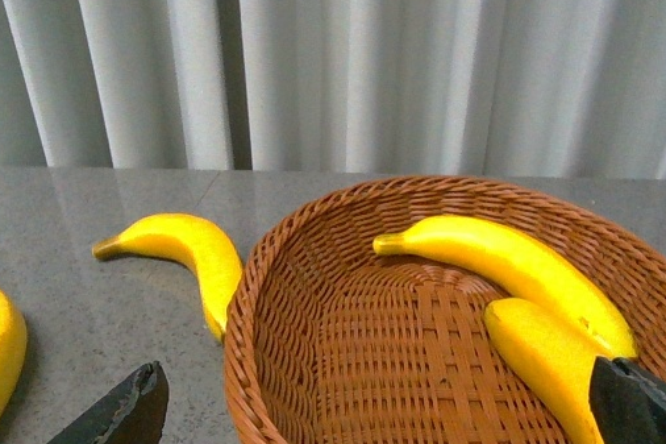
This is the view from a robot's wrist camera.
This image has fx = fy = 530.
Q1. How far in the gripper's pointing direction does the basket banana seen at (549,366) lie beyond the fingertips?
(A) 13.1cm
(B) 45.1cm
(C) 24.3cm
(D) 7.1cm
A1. A

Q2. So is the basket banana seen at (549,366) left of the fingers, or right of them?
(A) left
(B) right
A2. B

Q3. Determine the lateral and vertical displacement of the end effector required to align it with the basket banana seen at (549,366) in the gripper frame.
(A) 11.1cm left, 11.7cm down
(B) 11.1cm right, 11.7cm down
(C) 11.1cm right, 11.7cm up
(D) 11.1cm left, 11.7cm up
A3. B

